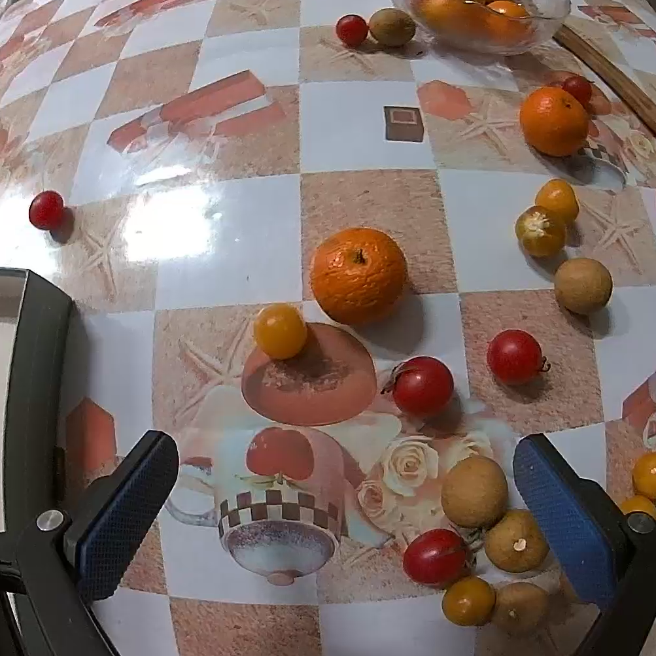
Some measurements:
Splitting the picture with one vertical line so the yellow tomato at (279, 330) and the red tomato at (435, 558) land on different sides, which side gets the yellow tomato at (279, 330): left or right?
=> left
Would the red tomato at (435, 558) get closer to the centre if the camera's view shifted left?
=> no
